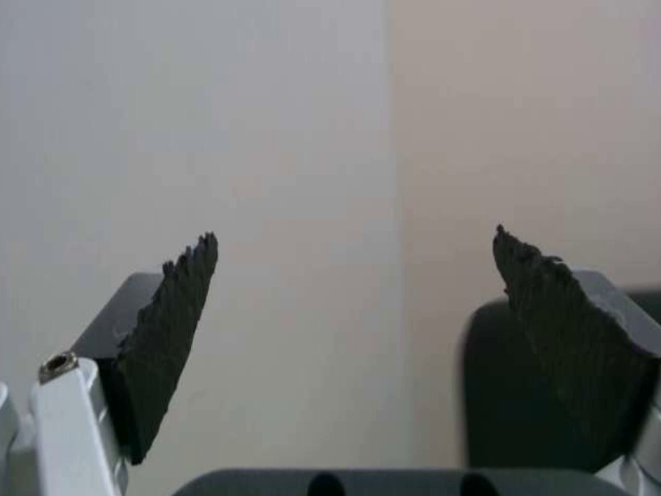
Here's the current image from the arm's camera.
closest between point (468, 245) and point (126, 56) - Point (126, 56).
closest between point (554, 50) and point (169, 68) - Point (169, 68).
Euclidean distance point (436, 404) to point (150, 55) - 49.5 in.
point (436, 404) observed depth - 45.6 in.
distance from camera to point (333, 426) - 42.7 in.
measured depth of point (150, 55) - 41.6 in.
measured distance point (169, 68) to point (468, 245) - 43.2 in.
